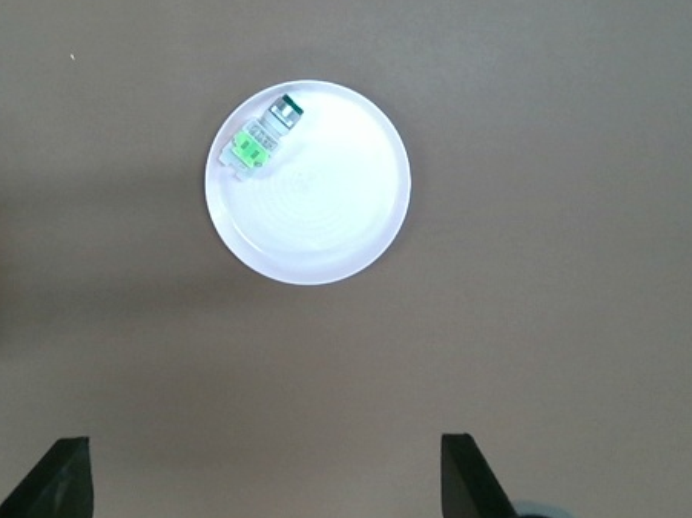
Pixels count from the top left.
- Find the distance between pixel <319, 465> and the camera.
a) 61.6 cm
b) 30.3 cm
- a
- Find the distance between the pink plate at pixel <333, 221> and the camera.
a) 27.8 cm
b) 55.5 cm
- b
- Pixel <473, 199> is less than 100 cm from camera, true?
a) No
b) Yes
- b
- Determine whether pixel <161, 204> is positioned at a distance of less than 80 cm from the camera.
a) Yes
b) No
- a
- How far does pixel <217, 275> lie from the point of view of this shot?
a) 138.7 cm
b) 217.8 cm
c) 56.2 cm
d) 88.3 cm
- c
